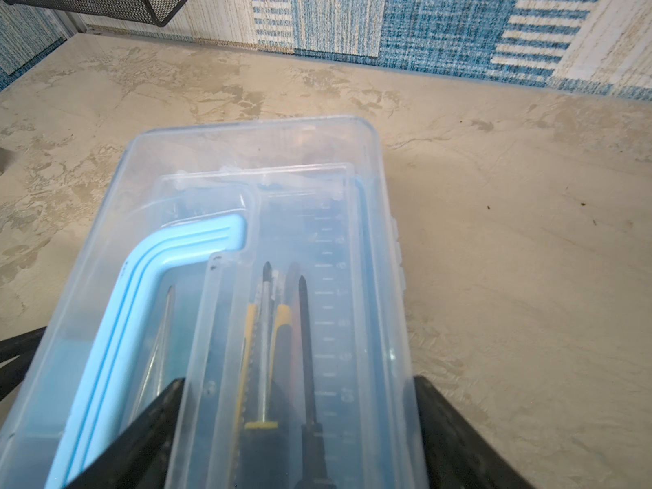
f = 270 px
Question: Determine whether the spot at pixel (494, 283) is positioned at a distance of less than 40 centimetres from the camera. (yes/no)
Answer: Yes.

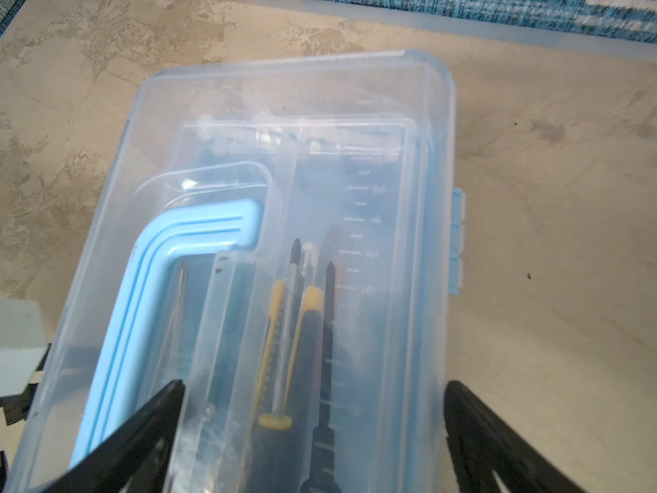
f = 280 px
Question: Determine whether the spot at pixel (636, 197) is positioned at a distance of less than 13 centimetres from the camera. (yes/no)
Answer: No.

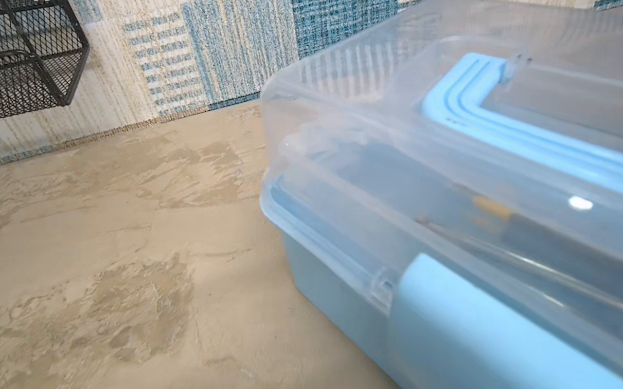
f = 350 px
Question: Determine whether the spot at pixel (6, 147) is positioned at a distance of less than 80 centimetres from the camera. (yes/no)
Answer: Yes.

